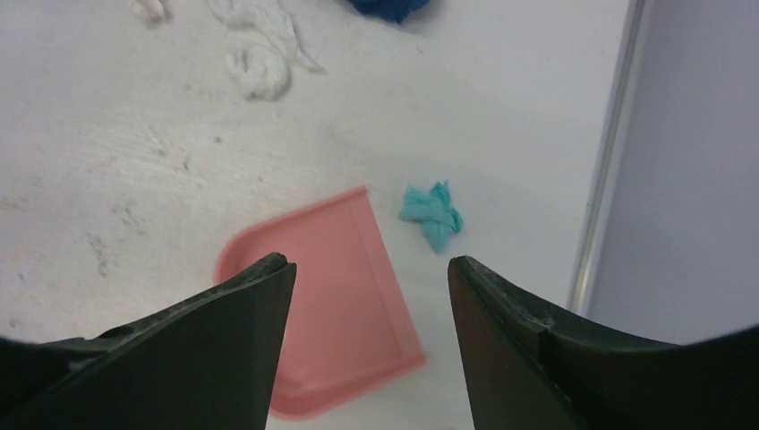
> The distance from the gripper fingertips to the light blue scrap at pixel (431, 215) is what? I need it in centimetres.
15.7
